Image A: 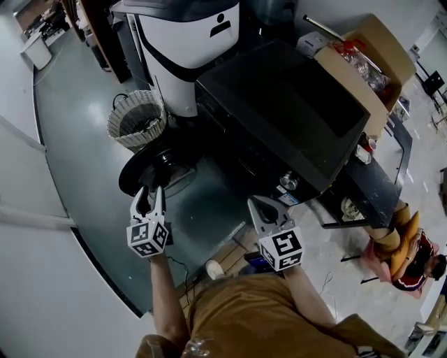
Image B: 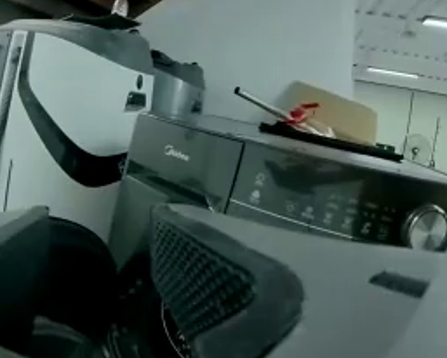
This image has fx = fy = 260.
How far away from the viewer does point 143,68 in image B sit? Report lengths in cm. 82.4
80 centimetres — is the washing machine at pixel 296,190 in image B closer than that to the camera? yep
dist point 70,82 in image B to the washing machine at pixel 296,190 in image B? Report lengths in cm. 60.8
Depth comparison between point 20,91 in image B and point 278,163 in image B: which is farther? point 20,91 in image B
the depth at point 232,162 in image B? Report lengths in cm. 42.2
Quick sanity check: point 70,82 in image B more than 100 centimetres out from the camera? nope
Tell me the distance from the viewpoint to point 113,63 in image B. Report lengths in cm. 66.4
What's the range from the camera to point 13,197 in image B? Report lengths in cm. 64.5
